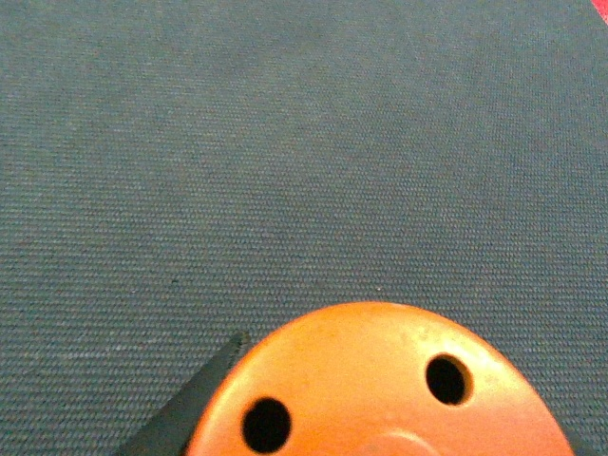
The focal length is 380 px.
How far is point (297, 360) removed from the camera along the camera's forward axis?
0.217ft

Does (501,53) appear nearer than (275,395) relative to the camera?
No

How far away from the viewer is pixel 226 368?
0.273 ft

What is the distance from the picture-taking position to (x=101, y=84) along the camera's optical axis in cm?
18.5

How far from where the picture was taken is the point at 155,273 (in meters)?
0.138

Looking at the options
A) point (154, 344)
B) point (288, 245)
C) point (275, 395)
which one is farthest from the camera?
point (288, 245)

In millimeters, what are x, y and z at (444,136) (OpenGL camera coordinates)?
(68, 50, -190)

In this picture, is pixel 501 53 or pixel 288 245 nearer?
pixel 288 245

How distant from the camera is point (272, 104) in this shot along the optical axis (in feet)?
0.619

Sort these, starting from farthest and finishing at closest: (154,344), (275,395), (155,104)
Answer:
1. (155,104)
2. (154,344)
3. (275,395)

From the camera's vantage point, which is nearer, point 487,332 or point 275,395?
point 275,395

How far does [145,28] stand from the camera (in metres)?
0.210

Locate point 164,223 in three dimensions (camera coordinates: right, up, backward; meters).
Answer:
(-0.056, 0.005, -0.149)

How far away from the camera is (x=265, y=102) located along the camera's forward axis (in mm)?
189

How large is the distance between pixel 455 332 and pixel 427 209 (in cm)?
10.2

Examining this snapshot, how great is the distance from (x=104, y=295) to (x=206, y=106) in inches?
3.94

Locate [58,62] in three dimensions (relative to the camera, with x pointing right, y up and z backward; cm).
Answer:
(-12.5, 8.8, -19.0)

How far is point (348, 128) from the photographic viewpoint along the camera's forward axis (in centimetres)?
18.5

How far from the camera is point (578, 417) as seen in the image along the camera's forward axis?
12.6 cm

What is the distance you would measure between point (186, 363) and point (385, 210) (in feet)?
0.317

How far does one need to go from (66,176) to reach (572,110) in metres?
0.256

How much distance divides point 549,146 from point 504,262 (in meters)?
0.080
